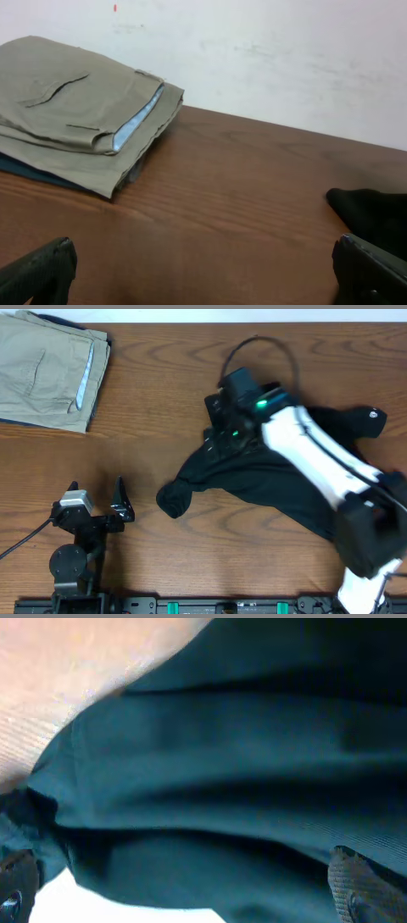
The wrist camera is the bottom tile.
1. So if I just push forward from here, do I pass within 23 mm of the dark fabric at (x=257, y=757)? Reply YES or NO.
NO
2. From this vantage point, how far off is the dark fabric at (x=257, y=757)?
148 mm
